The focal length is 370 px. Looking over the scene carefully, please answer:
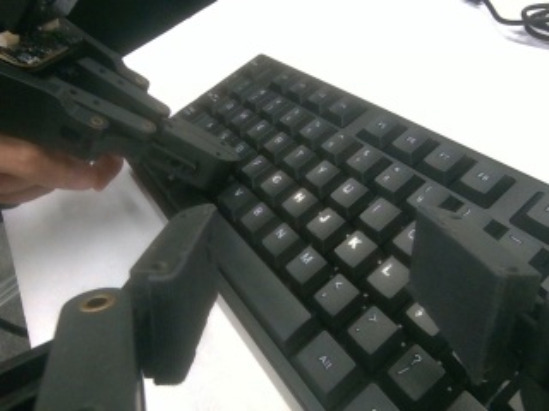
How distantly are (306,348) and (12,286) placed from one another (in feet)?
4.396

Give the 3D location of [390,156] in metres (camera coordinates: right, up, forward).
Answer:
(0.057, 0.024, 0.183)

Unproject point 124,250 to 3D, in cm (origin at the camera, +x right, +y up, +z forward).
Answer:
(-8.9, -2.7, 22.2)

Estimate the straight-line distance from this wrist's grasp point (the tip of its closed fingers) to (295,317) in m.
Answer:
0.048

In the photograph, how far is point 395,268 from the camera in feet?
0.464

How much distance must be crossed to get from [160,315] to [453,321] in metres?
0.061

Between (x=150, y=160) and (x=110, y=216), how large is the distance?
76 mm

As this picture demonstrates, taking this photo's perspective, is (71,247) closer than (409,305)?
No

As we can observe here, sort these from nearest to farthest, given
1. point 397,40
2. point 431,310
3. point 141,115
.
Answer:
1. point 431,310
2. point 141,115
3. point 397,40

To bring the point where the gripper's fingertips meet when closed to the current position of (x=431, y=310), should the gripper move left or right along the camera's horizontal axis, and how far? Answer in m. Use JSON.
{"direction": "right", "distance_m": 0.027}

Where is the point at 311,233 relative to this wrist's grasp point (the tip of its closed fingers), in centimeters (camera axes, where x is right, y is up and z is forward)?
(0.6, -0.6, 5.3)

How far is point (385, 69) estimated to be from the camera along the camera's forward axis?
258mm

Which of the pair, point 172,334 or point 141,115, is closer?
point 172,334

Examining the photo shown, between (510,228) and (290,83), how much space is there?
0.516ft

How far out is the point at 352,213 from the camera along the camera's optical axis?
0.166m

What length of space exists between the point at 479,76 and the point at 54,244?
29.0cm

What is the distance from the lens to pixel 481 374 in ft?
0.236

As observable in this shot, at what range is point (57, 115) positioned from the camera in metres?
0.157

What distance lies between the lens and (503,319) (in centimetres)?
6.8

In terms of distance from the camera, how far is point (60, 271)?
0.744 ft

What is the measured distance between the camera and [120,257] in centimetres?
21.9

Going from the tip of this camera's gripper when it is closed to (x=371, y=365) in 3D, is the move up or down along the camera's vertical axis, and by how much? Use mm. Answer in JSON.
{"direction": "down", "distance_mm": 48}

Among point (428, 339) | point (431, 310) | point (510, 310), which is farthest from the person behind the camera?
point (428, 339)

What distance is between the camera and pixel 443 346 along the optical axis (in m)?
0.121

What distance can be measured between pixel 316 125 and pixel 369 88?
2.77 inches

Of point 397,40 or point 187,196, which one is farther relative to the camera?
point 397,40

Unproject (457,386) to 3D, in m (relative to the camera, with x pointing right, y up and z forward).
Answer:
(0.057, -0.056, 0.114)
